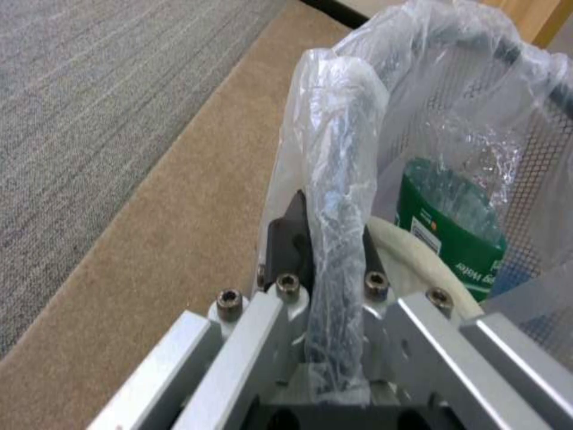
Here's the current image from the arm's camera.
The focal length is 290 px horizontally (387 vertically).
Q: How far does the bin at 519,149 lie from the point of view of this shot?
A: 17.3 centimetres
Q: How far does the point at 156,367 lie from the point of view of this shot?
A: 6.7 centimetres
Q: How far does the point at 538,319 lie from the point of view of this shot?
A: 18.4 centimetres
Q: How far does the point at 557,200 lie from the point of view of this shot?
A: 17.1 centimetres
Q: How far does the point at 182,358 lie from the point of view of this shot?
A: 7.0 centimetres
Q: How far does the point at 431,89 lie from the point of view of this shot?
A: 15.3 centimetres
